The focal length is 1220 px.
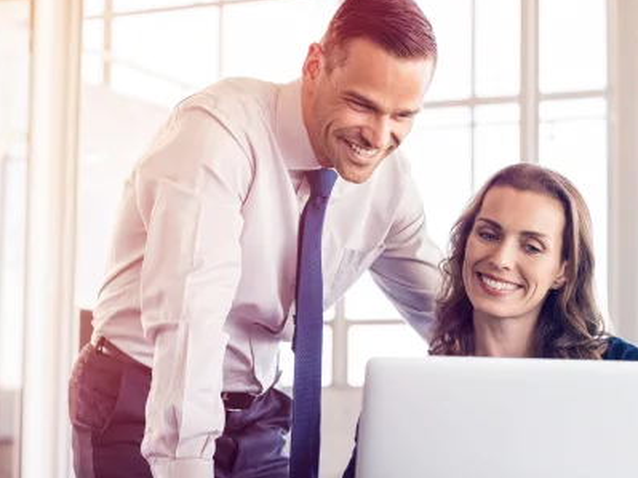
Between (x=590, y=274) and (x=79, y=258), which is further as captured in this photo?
(x=79, y=258)

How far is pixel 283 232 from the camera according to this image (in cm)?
218

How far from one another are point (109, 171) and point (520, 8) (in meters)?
1.71

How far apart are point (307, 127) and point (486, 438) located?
2.98 ft

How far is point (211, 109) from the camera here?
6.64 ft

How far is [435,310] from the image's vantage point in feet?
8.11

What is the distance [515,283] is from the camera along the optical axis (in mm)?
2281

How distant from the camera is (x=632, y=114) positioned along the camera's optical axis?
12.1ft

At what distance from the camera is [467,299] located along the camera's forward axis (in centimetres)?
240

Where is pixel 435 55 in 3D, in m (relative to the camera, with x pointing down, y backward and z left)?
(-0.30, -2.02, -0.19)

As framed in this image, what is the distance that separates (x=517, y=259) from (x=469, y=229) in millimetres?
135

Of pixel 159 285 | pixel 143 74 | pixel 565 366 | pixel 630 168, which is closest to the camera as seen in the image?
pixel 565 366

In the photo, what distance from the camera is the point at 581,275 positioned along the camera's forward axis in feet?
7.68

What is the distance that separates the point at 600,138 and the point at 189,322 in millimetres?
2299

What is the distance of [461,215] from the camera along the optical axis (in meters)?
2.42

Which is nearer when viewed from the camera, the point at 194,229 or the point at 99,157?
the point at 194,229

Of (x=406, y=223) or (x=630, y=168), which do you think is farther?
(x=630, y=168)

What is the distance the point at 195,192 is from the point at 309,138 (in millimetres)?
352

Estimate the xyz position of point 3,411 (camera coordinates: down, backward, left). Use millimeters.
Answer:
(636, -4494, 1160)

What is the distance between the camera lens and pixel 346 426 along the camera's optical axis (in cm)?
433

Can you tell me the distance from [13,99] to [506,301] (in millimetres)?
2767

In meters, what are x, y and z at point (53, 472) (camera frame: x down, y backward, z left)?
(0.87, -4.56, 0.99)

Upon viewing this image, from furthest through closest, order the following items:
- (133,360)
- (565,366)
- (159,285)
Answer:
(133,360), (159,285), (565,366)
